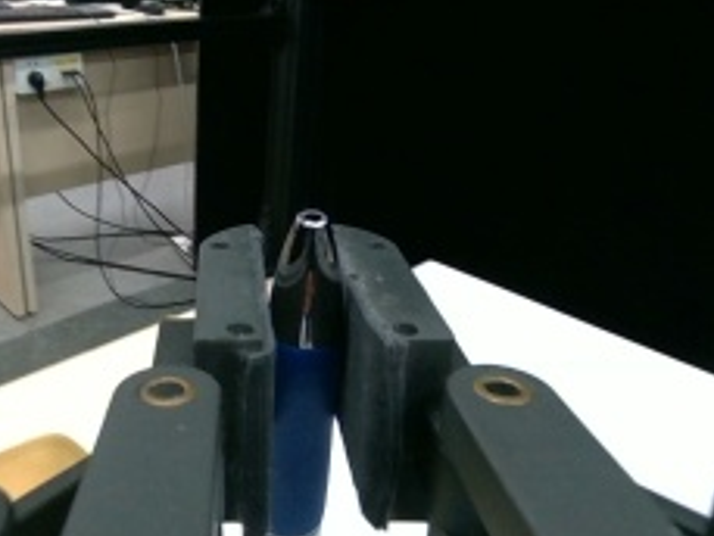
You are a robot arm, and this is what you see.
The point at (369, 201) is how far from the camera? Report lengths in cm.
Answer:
145
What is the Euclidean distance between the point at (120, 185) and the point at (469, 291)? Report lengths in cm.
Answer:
136
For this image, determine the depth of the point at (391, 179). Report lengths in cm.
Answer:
141
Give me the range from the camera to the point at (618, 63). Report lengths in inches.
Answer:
44
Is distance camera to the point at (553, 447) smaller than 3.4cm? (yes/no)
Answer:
No.
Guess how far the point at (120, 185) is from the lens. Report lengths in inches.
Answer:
68
